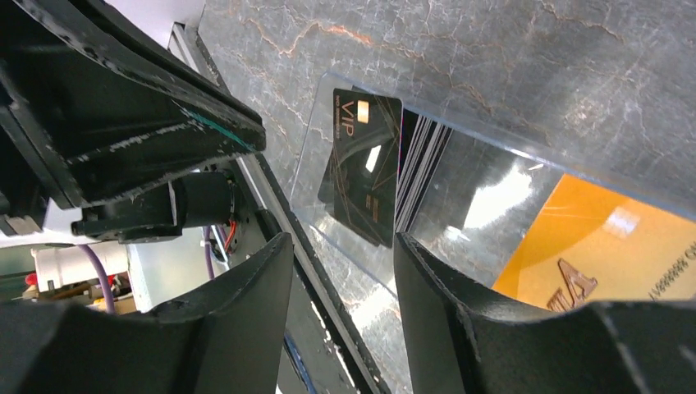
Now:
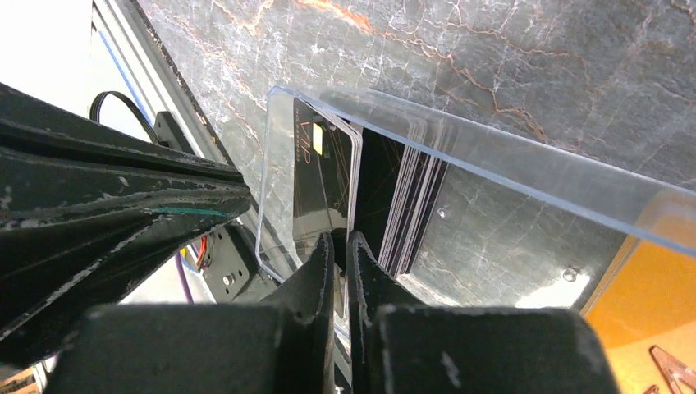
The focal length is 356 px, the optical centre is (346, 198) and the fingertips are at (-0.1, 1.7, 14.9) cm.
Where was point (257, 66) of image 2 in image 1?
[290, 79]
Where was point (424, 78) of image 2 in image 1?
[406, 72]
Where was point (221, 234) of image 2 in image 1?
[248, 218]
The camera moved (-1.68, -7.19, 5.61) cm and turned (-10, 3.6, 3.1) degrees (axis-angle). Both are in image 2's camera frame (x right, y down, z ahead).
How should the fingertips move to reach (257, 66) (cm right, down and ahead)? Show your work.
In image 1: (290, 79)
Lens distortion: small
Without the rotation = (290, 79) rotated by (10, -3.6, -3.1) degrees = (253, 7)
Disparity in y = 7 - 66 = -59 px
Pixels from centre = 7 - 198 = -191 px
Depth = (focal length * move down - pixels from centre * move ahead) / disparity = (356 * (-7.19) - (-191) * 5.61) / (-59) = (-2559.64 - (-1071.51)) / (-59) = -1488.13 / (-59) = 25.2 cm
Right of the camera = (x - centre x) * depth / focal length = (257 - 346) * 25.2 / 356 = -6.3 cm
Down from the camera = (y - centre y) * depth / focal length = (66 - 198) * 25.2 / 356 = -9.3 cm
From the fingertips = (right, down, depth) - fingertips = (-6.3, -9.3, 25.2) - (-0.1, 1.7, 14.9) = (-6.2, -11.0, 10.3) cm
Between the fingers? no
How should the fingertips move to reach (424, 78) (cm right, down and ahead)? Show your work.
In image 1: (406, 72)
Lens distortion: small
Without the rotation = (406, 72) rotated by (10, -3.6, -3.1) degrees = (378, -5)
Disparity in y = -5 - 78 = -83 px
Pixels from centre = -5 - 198 = -203 px
Depth = (focal length * move down - pixels from centre * move ahead) / disparity = (356 * (-7.19) - (-203) * 5.61) / (-83) = (-2559.64 - (-1138.83)) / (-83) = -1420.81 / (-83) = 17.1 cm
Right of the camera = (x - centre x) * depth / focal length = (424 - 346) * 17.1 / 356 = 3.7 cm
Down from the camera = (y - centre y) * depth / focal length = (78 - 198) * 17.1 / 356 = -5.8 cm
From the fingertips = (right, down, depth) - fingertips = (3.7, -5.8, 17.1) - (-0.1, 1.7, 14.9) = (3.8, -7.5, 2.2) cm
Between the fingers? no
